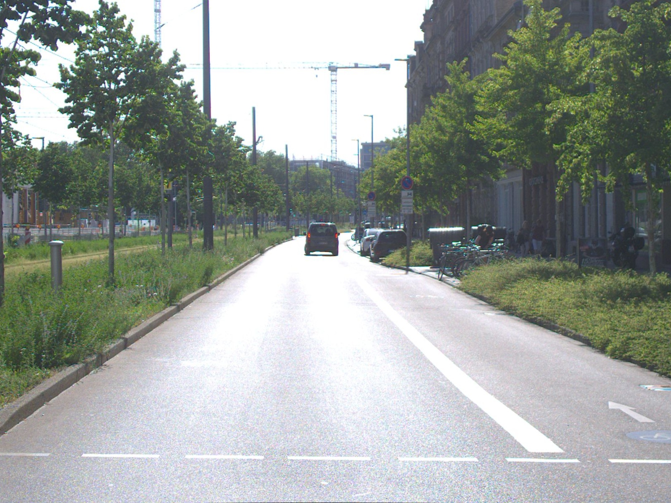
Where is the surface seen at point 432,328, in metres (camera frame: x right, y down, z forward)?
(1.54, 1.22, 22.79)

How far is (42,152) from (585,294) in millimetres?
45194

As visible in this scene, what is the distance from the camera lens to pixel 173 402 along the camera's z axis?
12.6m

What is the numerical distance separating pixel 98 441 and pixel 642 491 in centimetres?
386

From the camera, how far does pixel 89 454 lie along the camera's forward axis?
9672mm

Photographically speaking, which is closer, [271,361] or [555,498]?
[555,498]

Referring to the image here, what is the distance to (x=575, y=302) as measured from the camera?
2364 cm

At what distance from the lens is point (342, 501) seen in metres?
8.24

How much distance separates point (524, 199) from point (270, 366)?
62.4 metres

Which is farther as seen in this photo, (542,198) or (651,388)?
(542,198)

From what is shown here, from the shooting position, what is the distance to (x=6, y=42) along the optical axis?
52.4ft

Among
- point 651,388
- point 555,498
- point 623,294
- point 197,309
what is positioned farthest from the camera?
point 197,309

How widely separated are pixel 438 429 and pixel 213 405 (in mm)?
2241

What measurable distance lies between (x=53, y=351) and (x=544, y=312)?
40.9 feet

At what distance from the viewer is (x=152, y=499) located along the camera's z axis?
8.10 meters

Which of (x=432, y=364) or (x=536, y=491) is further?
(x=432, y=364)

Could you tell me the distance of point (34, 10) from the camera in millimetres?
16044

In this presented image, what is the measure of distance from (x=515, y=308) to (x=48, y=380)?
16673mm

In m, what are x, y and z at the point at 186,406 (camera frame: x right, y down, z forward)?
(-1.27, 1.32, 12.28)

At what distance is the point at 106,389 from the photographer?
531 inches

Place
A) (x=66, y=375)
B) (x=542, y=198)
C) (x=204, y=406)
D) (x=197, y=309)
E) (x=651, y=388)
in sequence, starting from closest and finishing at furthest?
(x=204, y=406) < (x=66, y=375) < (x=651, y=388) < (x=197, y=309) < (x=542, y=198)

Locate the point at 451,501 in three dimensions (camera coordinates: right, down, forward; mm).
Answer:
(658, 1404, 8124)

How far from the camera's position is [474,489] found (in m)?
8.54
